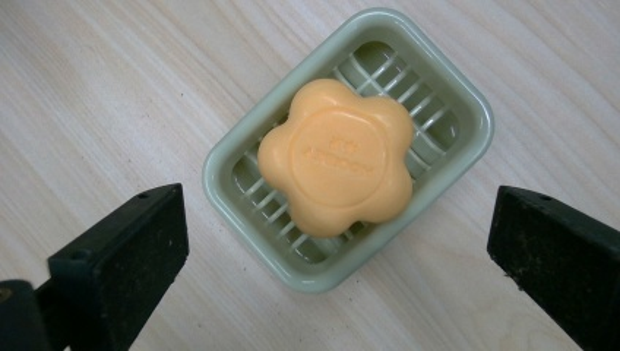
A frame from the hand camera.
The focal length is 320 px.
### Give your best guess for how wide the pale green soap dish at (233, 151) is.
A. 8 centimeters
B. 4 centimeters
C. 39 centimeters
D. 18 centimeters
A

### how long is the pale green soap dish at (233, 151) actually, not in the image
A. 12 centimeters
B. 7 centimeters
A

### Please report the distance between the lens and the pale green soap dish at (233, 151).
A. 15 centimeters
B. 5 centimeters
C. 9 centimeters
D. 24 centimeters
A

### How far off is the pale green soap dish at (233, 151) from the orange soap at (337, 155)?
A. 2 centimeters
B. 3 centimeters
C. 5 centimeters
D. 8 centimeters
C

